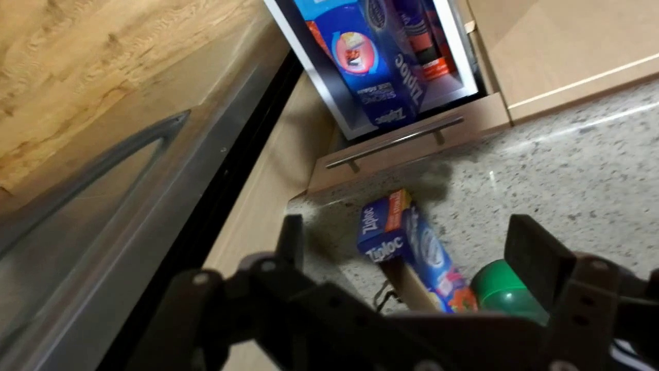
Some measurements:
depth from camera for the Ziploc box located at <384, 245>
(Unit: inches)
16 in.

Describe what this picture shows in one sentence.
A dark gripper reaches over a speckled counter holding a blue box and a green round object, beside an open drawer of boxes and a metal appliance with a handle.

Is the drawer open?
Yes, it is open.

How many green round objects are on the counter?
There is one green round object on the counter.

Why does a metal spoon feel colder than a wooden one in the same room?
Metal conducts heat away from your hand faster than wood does.

